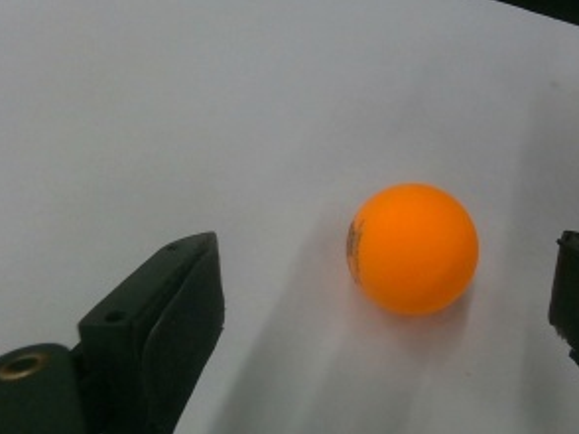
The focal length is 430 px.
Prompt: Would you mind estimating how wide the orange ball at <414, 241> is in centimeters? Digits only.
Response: 3.7

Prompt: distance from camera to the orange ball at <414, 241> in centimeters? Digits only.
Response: 11.3

